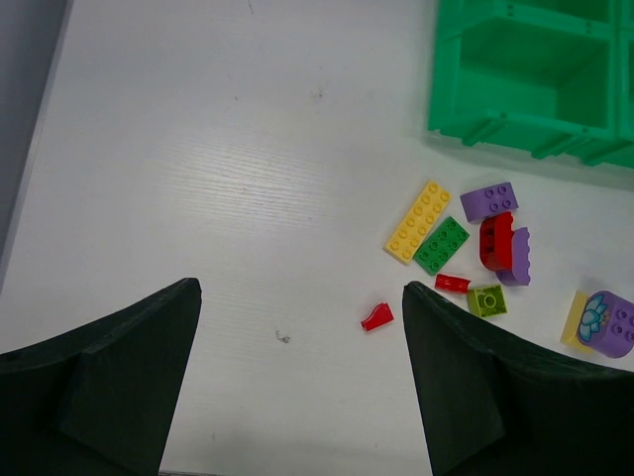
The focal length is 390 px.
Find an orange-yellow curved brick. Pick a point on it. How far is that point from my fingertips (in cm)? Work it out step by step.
Where the fingertips would meet: at (298, 288), depth ≈ 14.9 cm
Orange-yellow curved brick: at (432, 200), depth ≈ 43.0 cm
Forward = object depth − fingertip depth = 43.0 − 14.9 = 28.1 cm
Right of the fingertips ≈ 13.8 cm
Down from the fingertips ≈ -6.5 cm
Total distance = √(forward² + right² + down²) = √(28.1² + 13.8² + (-6.5)²) = 32.0 cm
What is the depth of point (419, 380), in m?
0.124
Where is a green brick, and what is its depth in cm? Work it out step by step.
Location: (450, 235)
Edge pixels: (422, 267), (460, 225)
Apparent size = √((460 − 422)² + (267 − 225)²) = 57 px
Physical size ≈ 6.5 cm
Depth = focal length × physical size ÷ apparent size = 390 × 6.5 ÷ 57 = 44.5 cm
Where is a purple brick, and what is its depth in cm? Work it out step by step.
Location: (491, 200)
Edge pixels: (464, 209), (514, 194)
Apparent size = √((514 − 464)² + (209 − 194)²) = 52 px
Physical size ≈ 5.7 cm
Depth = focal length × physical size ÷ apparent size = 390 × 5.7 ÷ 52 = 42.8 cm
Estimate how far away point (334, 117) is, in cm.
44.0
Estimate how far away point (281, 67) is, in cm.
44.2
